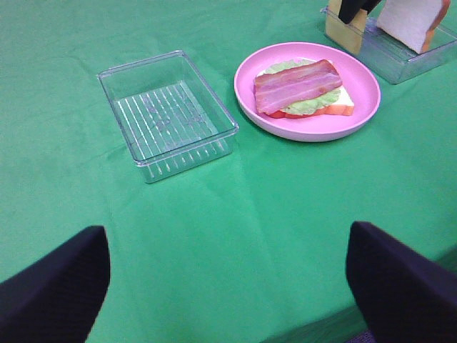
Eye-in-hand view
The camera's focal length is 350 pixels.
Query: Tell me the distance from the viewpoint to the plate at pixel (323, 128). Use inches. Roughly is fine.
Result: About 20 inches.
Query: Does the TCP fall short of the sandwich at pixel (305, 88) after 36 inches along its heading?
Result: No.
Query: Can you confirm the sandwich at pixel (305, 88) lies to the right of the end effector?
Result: Yes.
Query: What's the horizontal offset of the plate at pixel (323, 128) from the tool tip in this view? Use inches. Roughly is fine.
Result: 6 inches to the right.
